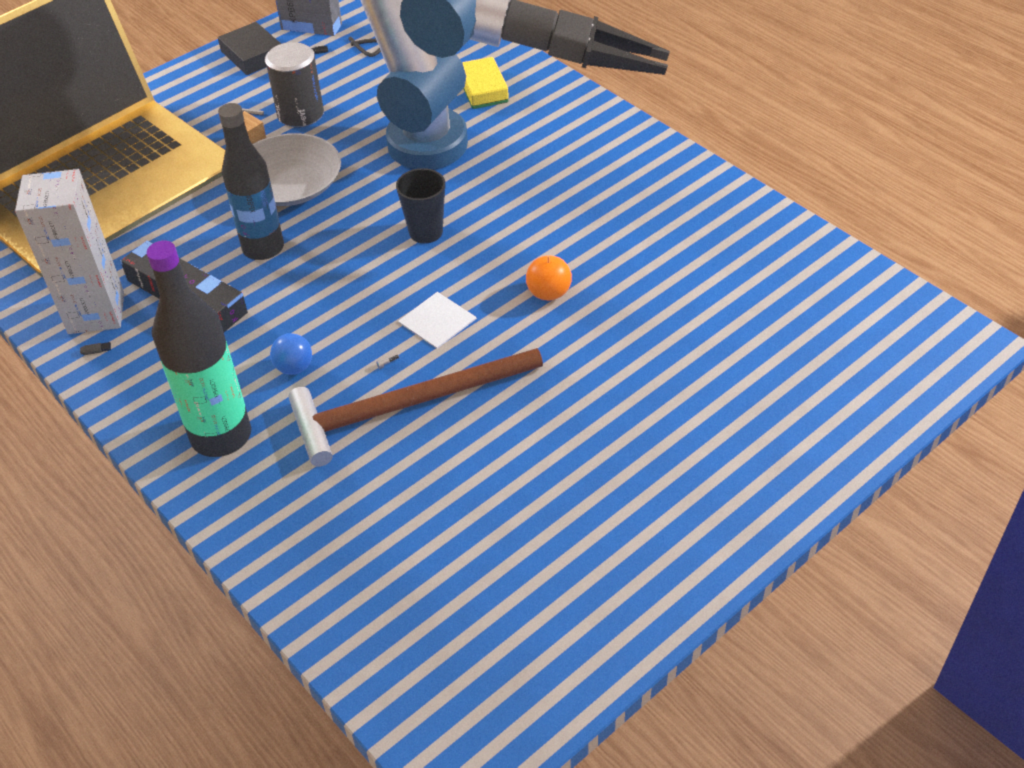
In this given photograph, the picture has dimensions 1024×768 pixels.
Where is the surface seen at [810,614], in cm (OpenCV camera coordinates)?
(51.1, 39.5, 212.4)

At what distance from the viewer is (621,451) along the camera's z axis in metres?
1.485

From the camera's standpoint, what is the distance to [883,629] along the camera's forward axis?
2.100m

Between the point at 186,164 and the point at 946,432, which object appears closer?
the point at 946,432

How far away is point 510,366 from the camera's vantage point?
5.096 feet

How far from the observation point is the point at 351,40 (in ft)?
6.835

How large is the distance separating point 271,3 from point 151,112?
166.3 cm

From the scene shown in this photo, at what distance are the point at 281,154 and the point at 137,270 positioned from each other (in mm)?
318

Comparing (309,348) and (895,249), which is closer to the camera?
(309,348)

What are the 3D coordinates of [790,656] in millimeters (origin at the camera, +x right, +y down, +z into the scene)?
(465, 455, 2072)

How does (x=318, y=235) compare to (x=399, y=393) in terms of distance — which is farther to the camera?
(x=318, y=235)

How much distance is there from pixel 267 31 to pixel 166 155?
32.7 cm

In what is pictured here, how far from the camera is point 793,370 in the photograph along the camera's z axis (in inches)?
61.54

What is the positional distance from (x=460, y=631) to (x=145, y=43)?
254.4 cm

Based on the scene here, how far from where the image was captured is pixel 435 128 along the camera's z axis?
1830 millimetres

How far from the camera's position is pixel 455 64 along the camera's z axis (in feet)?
5.912

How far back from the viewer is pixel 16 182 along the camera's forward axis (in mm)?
1846

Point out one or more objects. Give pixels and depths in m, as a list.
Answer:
- box [70,250]: 1.544 m
- bottle [249,189]: 1.641 m
